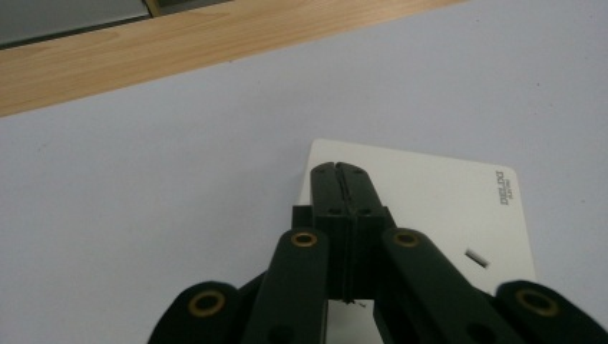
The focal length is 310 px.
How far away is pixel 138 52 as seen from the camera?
9.02 inches

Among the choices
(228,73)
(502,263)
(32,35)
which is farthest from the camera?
(32,35)

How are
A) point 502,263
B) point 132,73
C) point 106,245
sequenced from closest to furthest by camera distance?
point 502,263 → point 106,245 → point 132,73

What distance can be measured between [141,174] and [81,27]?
1.278m

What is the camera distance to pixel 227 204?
146 millimetres

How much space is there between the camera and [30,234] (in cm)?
13.8

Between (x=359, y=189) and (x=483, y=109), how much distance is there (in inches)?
5.02

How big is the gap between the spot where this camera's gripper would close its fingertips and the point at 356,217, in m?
0.036

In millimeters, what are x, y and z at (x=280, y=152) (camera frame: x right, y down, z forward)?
(-12, -10, 160)

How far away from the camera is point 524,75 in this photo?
0.188 metres

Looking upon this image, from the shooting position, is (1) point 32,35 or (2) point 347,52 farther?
(1) point 32,35

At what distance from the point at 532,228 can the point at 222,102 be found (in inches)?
6.59

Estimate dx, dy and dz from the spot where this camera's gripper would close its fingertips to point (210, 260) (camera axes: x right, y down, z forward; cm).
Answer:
(-5.0, 3.0, 1.9)

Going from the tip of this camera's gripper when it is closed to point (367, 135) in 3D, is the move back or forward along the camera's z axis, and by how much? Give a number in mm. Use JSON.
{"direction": "forward", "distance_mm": 53}

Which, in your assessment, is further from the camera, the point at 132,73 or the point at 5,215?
the point at 132,73

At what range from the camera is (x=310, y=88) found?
7.21 inches

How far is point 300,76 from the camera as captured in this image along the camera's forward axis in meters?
0.187

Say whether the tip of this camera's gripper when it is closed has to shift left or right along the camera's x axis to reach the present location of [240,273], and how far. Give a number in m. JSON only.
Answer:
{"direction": "left", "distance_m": 0.036}

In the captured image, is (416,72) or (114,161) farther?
(416,72)

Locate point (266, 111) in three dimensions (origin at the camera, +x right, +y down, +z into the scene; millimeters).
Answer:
(-21, -34, 174)

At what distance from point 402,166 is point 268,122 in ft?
0.255

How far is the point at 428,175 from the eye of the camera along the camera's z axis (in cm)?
12.4

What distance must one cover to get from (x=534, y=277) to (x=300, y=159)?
0.345ft

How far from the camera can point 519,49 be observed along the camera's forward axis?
0.200 meters

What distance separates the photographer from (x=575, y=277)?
12.9 cm

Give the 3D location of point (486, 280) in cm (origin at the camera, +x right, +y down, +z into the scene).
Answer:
(6.2, 3.7, 10.5)

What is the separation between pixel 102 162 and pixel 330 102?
0.124 m
